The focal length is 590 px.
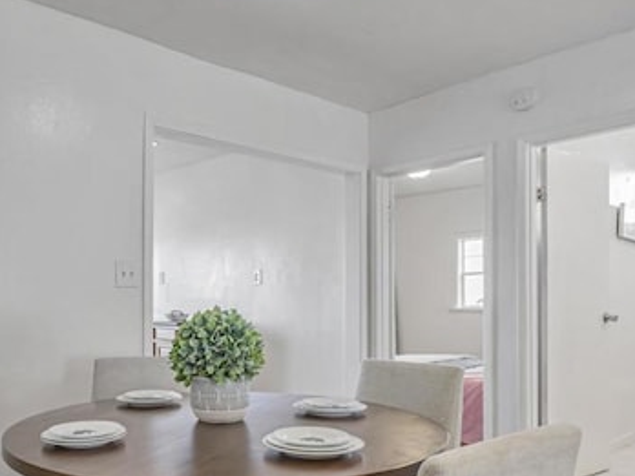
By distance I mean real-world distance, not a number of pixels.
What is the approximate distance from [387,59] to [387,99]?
0.66m

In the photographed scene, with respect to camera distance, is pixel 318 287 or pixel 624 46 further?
pixel 318 287

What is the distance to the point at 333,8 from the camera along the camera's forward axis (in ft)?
9.13

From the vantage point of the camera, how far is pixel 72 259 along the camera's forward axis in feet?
8.35

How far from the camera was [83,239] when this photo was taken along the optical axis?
2.60 m

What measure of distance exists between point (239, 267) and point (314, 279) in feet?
2.96

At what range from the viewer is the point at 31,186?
7.96 feet

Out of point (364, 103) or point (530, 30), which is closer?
point (530, 30)

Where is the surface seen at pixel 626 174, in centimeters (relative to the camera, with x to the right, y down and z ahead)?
(226, -45, 493)

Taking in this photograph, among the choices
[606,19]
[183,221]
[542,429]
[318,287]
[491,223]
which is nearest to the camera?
[542,429]

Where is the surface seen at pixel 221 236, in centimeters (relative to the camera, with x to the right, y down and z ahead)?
(-87, -1, 523)

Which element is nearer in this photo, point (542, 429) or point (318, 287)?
point (542, 429)

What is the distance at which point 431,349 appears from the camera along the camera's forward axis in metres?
6.92

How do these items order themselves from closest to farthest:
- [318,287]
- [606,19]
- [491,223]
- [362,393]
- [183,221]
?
[362,393]
[606,19]
[491,223]
[318,287]
[183,221]

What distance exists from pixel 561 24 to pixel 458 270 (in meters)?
4.01

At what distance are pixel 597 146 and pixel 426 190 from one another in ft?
8.35

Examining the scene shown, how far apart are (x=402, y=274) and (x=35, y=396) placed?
5.43 meters

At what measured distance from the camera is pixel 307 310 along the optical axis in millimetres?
4450

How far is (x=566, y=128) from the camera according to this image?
11.3ft

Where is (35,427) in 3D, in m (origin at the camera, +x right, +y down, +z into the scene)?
(-0.80, 0.54, 1.53)

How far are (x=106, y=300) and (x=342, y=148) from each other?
206cm

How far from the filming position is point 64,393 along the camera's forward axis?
2.45 meters

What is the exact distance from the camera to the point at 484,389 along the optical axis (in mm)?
3615
